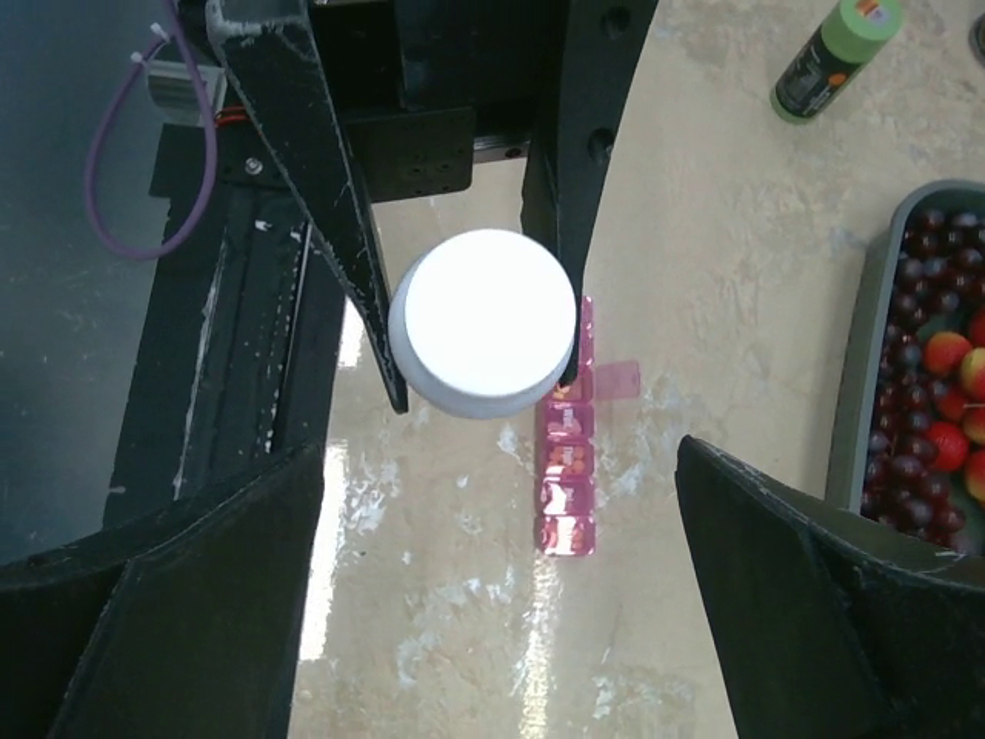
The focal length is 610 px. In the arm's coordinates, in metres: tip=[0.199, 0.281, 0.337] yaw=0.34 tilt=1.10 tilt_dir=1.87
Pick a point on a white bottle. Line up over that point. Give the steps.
White bottle: at (484, 319)
Spot straight below the gripper: (468, 494)
Gap right in the image ≈ -0.005 m (as if seen from straight overhead; perspective puts the point's pixel right of the landing spot)
Gap up in the image ≈ 0.027 m
Image right, in the arm's axes = (cos(yaw), sin(yaw)) = (cos(0.34), sin(0.34)) = (0.943, 0.333)
Image up, in the arm's axes = (-sin(yaw), cos(yaw)) = (-0.333, 0.943)
Move = gap right × image right + gap up × image up = -0.005 × (0.943, 0.333) + 0.027 × (-0.333, 0.943) = (-0.014, 0.024) m
New position = tip + move = (0.199, 0.281) + (-0.014, 0.024) = (0.185, 0.305) m
Length of the move = √((-0.014)² + 0.024²) = 0.028 m
Lined up before the move (within 0.02 m)? 0.028 ≥ 0.02, so no
